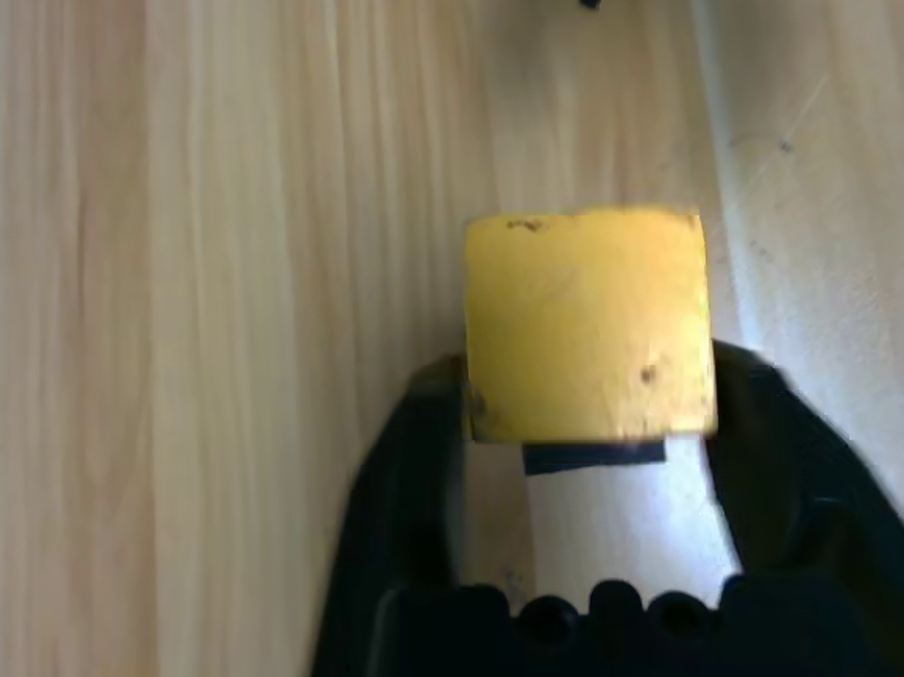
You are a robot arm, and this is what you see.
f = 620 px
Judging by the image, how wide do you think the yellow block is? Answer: 41 mm
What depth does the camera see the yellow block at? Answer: 105 mm
